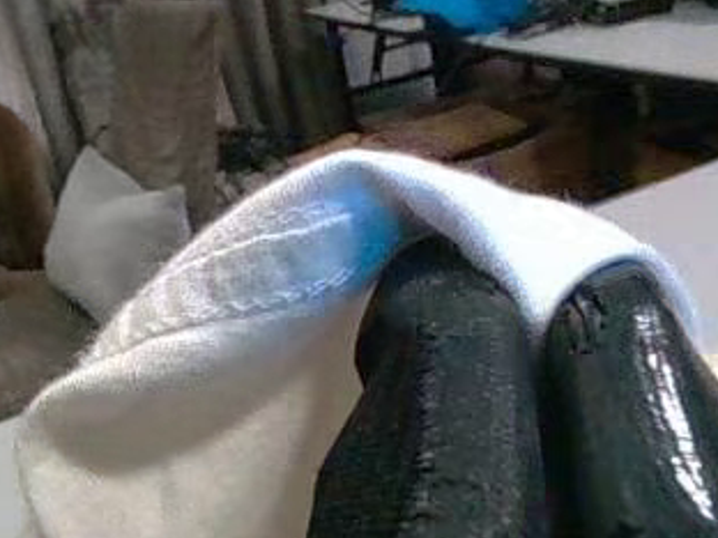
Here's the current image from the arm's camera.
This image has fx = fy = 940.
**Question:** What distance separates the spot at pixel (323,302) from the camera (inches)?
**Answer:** about 3.9 in

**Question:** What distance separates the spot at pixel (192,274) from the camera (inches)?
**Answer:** about 4.4 in

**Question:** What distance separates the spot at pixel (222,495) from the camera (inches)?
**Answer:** about 4.7 in

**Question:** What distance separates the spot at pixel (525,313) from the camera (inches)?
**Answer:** about 3.0 in

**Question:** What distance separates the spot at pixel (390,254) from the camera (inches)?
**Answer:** about 3.7 in

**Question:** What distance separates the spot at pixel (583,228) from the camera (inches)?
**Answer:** about 3.4 in

